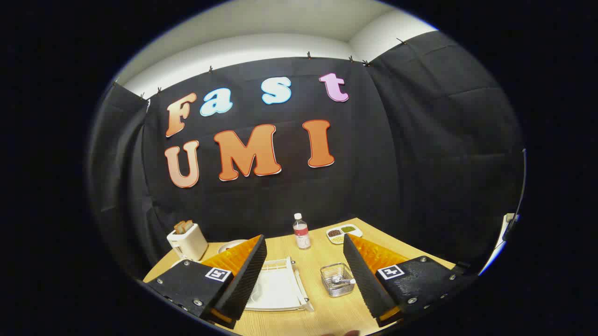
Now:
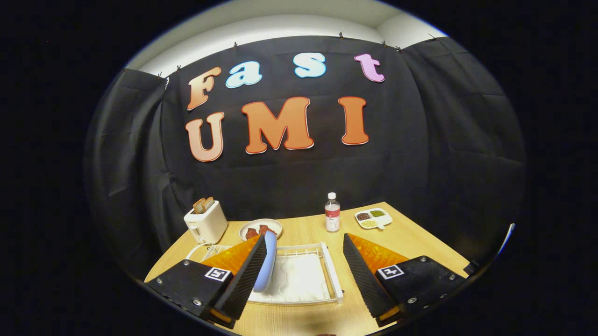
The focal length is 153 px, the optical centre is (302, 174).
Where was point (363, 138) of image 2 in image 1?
[329, 159]
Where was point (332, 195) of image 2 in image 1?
[298, 215]
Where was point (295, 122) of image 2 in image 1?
[262, 149]
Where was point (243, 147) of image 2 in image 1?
[216, 174]
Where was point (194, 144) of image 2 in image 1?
[172, 171]
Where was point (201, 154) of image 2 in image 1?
[179, 180]
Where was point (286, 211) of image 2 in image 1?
[261, 232]
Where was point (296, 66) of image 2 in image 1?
[263, 92]
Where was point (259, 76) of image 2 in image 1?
[230, 104]
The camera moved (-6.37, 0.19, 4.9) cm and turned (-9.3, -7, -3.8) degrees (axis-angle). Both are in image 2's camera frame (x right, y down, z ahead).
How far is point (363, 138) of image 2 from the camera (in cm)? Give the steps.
Match in image 1: (329, 159)
Lens distortion: too large to triangulate
Estimated depth ≈ 73.5 cm
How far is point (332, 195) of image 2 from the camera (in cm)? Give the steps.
Match in image 1: (298, 215)
Lens distortion: too large to triangulate
Estimated depth ≈ 54.9 cm
